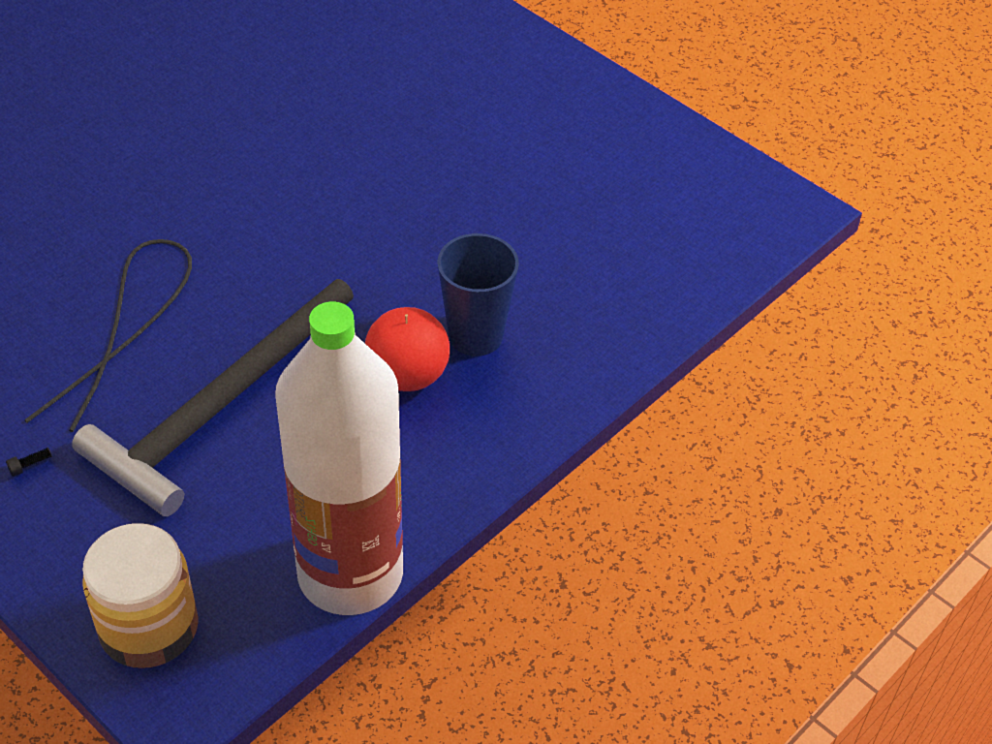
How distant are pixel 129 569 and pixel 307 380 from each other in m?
0.23

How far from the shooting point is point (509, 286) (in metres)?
1.40

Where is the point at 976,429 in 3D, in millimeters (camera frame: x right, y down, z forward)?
(691, 83, 2257)

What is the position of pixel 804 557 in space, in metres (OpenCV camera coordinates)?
(0.414, 0.249, 2.105)

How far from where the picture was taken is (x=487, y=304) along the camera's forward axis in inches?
55.01

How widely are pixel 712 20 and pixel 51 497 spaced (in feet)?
6.09

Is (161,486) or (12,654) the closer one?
(161,486)

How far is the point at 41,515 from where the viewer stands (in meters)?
1.33

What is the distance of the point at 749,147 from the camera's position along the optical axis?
5.453 feet

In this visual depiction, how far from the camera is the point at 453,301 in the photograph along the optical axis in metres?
1.40

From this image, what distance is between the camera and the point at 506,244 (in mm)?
1418

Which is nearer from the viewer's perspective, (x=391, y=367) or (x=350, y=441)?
(x=350, y=441)

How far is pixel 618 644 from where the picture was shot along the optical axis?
2010 millimetres

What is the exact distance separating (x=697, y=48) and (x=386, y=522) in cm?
179.7

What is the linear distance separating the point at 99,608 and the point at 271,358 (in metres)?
0.32

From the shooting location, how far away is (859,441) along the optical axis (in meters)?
2.24

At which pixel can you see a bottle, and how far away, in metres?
[342,466], 1.125 metres

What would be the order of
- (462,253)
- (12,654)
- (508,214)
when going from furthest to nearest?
(12,654), (508,214), (462,253)
